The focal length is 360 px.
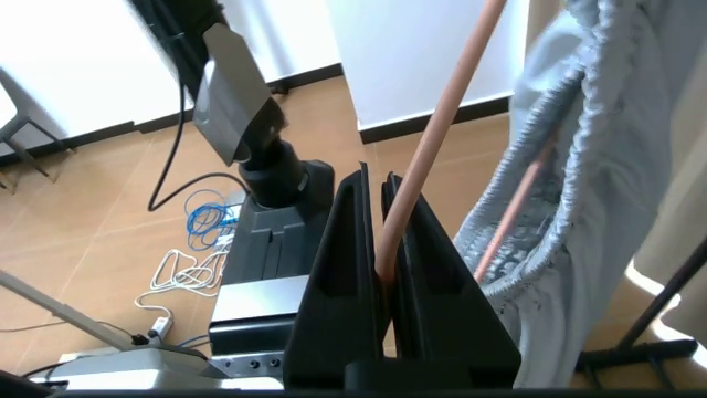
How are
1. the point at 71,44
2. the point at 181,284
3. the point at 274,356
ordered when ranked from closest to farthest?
the point at 274,356
the point at 181,284
the point at 71,44

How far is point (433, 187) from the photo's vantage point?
1.588 meters

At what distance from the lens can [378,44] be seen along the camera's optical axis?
4.922 ft

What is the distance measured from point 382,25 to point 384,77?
23.6 cm

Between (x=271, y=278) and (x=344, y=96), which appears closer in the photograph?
(x=271, y=278)

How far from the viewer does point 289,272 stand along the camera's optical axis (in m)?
0.449

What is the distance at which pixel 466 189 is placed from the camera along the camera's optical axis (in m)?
1.532

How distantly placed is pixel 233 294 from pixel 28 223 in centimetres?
260.8

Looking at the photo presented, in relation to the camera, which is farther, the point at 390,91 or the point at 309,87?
the point at 309,87

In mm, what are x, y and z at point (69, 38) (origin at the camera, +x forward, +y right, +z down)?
(2098, -1704, -966)

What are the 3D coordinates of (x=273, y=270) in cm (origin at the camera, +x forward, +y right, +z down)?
(45.7, -10.2, 9.0)

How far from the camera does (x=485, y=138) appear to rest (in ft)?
5.578

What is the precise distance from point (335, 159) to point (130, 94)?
5.254 ft

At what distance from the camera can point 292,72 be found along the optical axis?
2408 millimetres

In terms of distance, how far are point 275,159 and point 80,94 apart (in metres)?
2.649

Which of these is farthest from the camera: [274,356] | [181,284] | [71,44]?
[71,44]

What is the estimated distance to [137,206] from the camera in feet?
6.551

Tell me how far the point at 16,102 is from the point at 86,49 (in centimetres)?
74.4

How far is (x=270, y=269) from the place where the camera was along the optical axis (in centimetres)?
45.9

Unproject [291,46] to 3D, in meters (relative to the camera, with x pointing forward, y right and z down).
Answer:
(2.280, -0.399, -0.979)

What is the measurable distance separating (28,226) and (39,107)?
84.2 centimetres

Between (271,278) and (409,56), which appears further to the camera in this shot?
(409,56)

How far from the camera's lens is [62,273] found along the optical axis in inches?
70.45
